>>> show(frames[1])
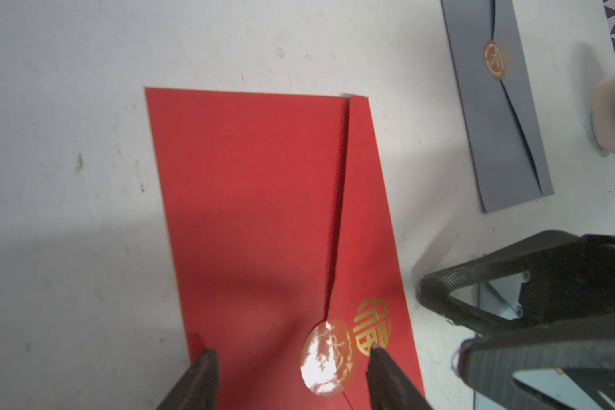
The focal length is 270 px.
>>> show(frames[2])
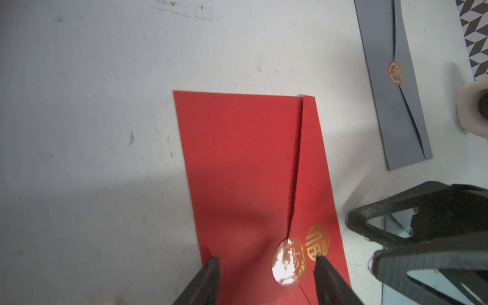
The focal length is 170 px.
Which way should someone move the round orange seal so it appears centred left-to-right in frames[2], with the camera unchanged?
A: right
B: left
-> B
